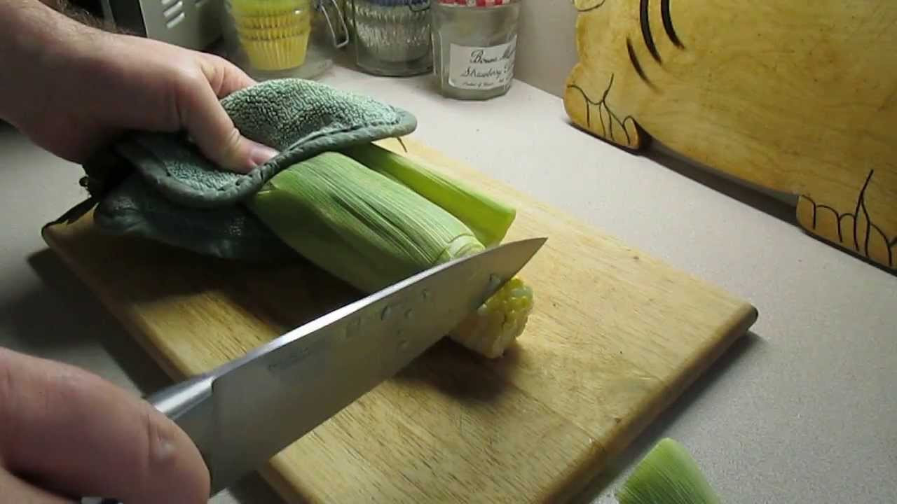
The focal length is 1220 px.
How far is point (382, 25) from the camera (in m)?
1.01
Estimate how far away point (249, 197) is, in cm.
71.7
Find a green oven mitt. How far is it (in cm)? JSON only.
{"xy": [214, 194], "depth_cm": 70.7}
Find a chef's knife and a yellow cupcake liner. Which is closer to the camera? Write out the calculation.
Chef's knife: pixel (327, 364), depth: about 59.1 cm
Yellow cupcake liner: pixel (275, 31), depth: about 98.8 cm
Compare the depths: 59.1 < 98.8
Answer: chef's knife
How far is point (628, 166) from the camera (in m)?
0.89
